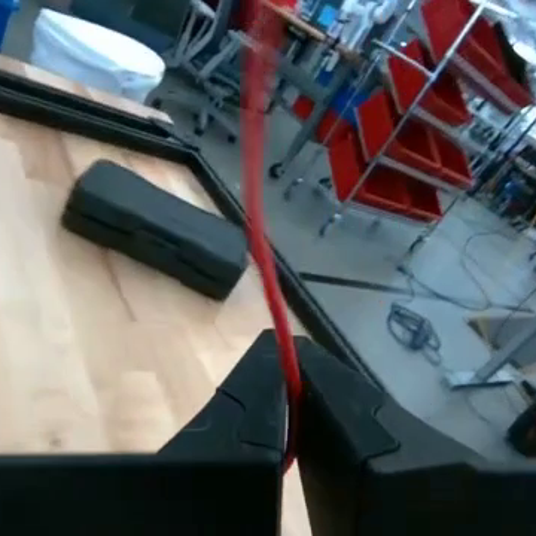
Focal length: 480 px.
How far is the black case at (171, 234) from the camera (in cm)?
38.6
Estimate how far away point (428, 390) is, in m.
2.180
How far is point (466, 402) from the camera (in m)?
2.277
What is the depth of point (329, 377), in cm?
8.2
